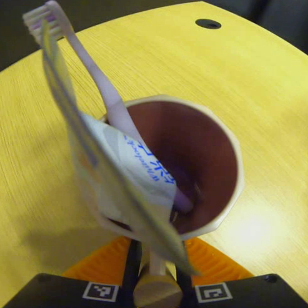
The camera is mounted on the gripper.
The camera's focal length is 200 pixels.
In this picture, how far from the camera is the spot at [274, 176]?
18.7 cm
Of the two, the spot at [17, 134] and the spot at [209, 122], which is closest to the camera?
the spot at [209, 122]
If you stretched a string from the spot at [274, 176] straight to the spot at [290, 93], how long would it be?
15.4 cm
